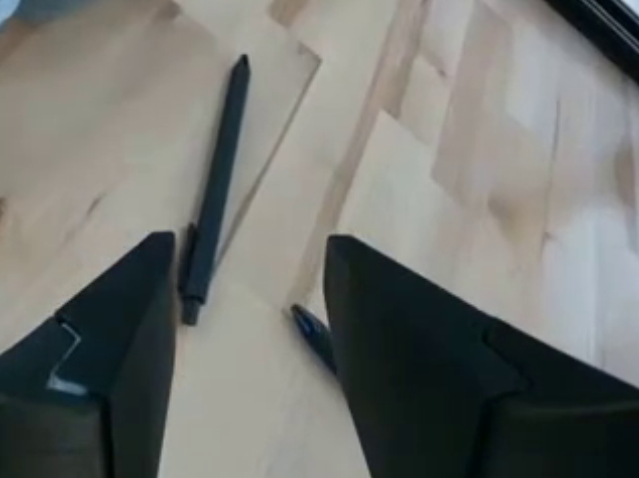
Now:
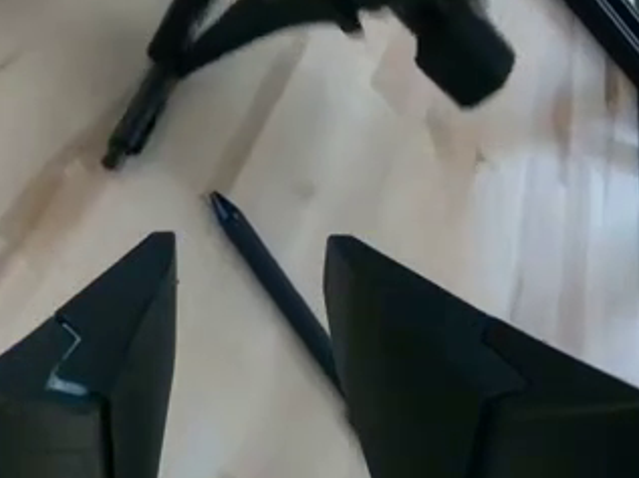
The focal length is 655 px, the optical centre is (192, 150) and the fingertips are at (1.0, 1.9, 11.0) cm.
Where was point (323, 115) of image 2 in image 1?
[390, 215]
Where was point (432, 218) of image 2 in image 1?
[508, 304]
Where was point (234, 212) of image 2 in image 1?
[315, 323]
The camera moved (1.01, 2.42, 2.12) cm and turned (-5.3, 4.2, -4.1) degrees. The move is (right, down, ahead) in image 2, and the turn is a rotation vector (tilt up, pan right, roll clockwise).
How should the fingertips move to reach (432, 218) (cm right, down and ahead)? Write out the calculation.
Match in image 1: (508, 304)
Lens distortion: small
Corrected for the turn = (508, 304) rotated by (5.3, -4.2, 4.1) degrees = (437, 257)
Shift in y = 257 − 218 = 39 px
Pixels from centre = 257 − 150 = 107 px
Depth = (focal length × move down − pixels from centre × move ahead) / shift = (655 × 2.42 − 107 × 2.12) / 39 = (1585.1 − 226.84) / 39 = 1358.26 / 39 = 34.8 cm
Right of the camera = (x − centre x) × depth / focal length = (432 − 192) × 34.8 / 655 = 12.8 cm
Down from the camera = (y − centre y) × depth / focal length = (218 − 150) × 34.8 / 655 = 3.6 cm
Offset = (right, down, depth) − fingertips = (12.8, 3.6, 34.8) − (1.0, 1.9, 11.0) = (11.8, 1.7, 23.8) cm
If I closed now, would that point be between the fingertips? no
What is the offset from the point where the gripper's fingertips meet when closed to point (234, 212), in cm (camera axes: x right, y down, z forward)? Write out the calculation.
Match in image 1: (315, 323)
Lens distortion: small
Corrected for the turn = (315, 323) rotated by (5.3, -4.2, 4.1) degrees = (254, 265)
Shift in y = 265 − 212 = 53 px
Pixels from centre = 265 − 150 = 115 px
Depth = (focal length × move down − pixels from centre × move ahead) / shift = (655 × 2.42 − 115 × 2.12) / 53 = (1585.1 − 243.8) / 53 = 1341.3 / 53 = 25.3 cm
Right of the camera = (x − centre x) × depth / focal length = (234 − 192) × 25.3 / 655 = 1.6 cm
Down from the camera = (y − centre y) × depth / focal length = (212 − 150) × 25.3 / 655 = 2.4 cm
Offset = (right, down, depth) − fingertips = (1.6, 2.4, 25.3) − (1.0, 1.9, 11.0) = (0.6, 0.5, 14.3) cm
If I closed now, would that point be between the fingertips? no
